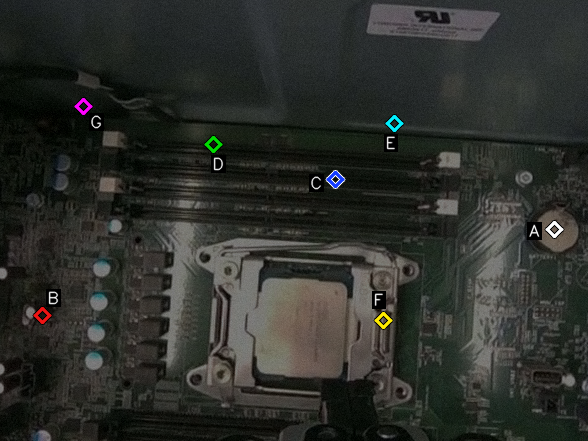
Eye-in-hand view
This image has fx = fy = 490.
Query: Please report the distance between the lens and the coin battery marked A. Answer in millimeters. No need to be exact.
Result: approximately 216 mm
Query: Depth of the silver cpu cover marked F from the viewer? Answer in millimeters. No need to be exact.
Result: approximately 217 mm
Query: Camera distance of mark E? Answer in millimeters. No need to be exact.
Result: approximately 216 mm
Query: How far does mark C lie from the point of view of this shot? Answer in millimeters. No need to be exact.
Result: approximately 225 mm
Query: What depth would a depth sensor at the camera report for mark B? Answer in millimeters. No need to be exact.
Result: approximately 223 mm
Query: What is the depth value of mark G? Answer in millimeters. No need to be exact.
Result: approximately 221 mm
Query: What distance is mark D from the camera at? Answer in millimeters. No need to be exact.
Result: approximately 229 mm
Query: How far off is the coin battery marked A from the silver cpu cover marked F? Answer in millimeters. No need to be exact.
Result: approximately 88 mm
